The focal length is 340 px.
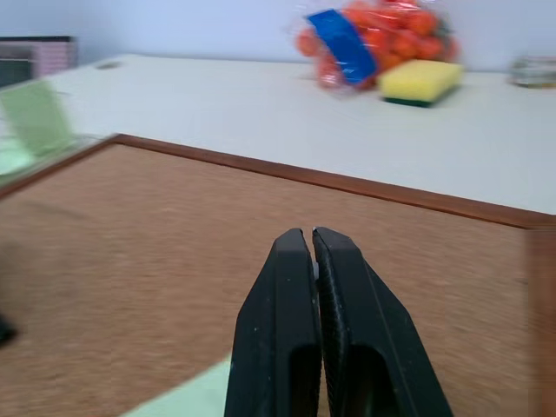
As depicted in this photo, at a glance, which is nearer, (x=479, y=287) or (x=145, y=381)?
(x=145, y=381)

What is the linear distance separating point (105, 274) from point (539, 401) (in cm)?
20.3

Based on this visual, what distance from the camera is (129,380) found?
13.8cm

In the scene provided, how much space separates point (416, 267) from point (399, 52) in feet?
1.29

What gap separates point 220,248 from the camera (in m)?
0.20

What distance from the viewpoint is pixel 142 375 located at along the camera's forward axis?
0.14m

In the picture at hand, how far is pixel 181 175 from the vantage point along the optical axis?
0.937 feet

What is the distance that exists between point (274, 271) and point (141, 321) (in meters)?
0.12

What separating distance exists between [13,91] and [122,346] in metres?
0.31

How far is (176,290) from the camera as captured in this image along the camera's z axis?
17.7 cm

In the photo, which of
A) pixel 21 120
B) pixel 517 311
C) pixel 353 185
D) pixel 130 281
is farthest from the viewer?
pixel 21 120

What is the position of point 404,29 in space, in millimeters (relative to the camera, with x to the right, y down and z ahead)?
(178, -245, 459)

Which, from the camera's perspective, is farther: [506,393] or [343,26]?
[343,26]

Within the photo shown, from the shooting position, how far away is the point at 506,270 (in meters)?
0.17

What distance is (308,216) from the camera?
221 millimetres

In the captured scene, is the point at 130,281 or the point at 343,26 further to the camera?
the point at 343,26

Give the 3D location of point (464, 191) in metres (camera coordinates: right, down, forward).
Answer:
(0.140, -0.013, 0.247)

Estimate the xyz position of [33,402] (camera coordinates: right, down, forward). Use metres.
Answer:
(-0.094, 0.076, 0.134)

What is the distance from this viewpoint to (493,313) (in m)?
0.15

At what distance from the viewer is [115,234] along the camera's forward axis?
22.1cm

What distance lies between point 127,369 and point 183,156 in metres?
0.21

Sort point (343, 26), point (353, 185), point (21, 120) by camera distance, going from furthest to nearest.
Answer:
point (343, 26) → point (21, 120) → point (353, 185)

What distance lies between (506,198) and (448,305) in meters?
0.13
